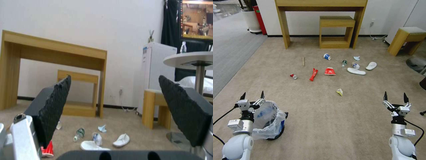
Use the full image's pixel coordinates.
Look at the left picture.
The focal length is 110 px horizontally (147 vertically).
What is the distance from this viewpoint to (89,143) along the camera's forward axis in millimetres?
918

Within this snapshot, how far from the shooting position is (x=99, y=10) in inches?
91.30

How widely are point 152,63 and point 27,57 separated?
2.113 metres

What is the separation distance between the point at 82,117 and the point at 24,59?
146.5cm

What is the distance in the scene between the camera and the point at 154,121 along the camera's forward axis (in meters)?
1.931

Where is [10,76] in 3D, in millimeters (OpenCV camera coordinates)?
(-1404, -47, 1555)

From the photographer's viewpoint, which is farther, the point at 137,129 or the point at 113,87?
the point at 113,87

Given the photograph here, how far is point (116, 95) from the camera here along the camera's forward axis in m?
2.408

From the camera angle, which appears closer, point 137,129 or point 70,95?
point 137,129

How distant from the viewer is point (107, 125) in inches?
57.35

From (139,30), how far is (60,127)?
89.30 inches

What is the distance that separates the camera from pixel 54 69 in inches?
84.34

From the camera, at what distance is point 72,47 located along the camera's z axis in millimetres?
1577

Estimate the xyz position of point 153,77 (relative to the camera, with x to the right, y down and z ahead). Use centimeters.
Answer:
(82.4, -3.0, 188.6)

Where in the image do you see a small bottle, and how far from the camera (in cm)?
[79,134], 105.9 cm

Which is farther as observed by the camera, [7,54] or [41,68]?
[41,68]

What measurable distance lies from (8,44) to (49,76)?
765 millimetres

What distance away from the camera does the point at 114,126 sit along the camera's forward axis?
56.79 inches
